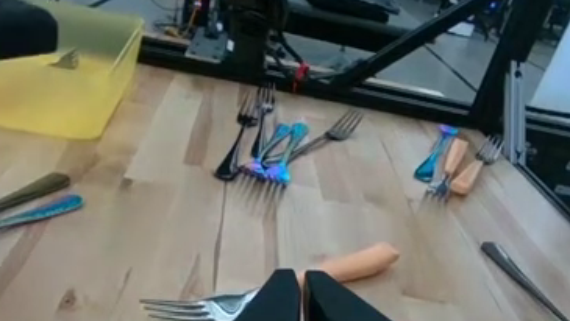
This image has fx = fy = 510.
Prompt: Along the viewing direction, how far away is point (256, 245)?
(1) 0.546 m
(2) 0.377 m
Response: (2) 0.377 m

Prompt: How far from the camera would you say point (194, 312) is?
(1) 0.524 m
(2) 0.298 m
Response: (2) 0.298 m

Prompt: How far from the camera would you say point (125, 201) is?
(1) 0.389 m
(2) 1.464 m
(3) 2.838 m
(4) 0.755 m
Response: (1) 0.389 m

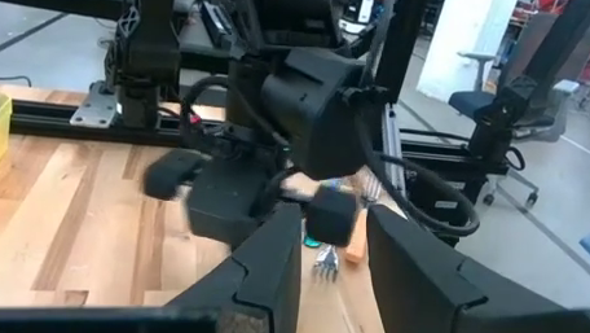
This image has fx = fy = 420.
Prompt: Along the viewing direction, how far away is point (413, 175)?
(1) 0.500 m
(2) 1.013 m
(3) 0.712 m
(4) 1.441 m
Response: (3) 0.712 m

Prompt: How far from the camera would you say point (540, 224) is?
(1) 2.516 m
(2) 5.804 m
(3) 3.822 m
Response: (1) 2.516 m

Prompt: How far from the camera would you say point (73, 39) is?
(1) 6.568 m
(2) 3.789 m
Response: (2) 3.789 m

